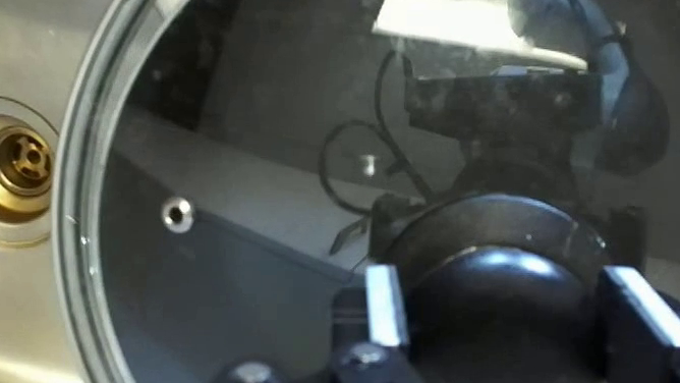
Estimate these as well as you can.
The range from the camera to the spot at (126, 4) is 20.6 centimeters.
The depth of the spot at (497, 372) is 15.9 centimeters.
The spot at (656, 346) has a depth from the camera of 13.2 centimeters.
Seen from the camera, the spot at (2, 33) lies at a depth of 54.8 centimeters.
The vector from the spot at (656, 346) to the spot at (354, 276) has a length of 10.0 centimeters.
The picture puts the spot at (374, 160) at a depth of 21.2 centimeters.
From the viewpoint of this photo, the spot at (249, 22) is 20.9 centimeters away.
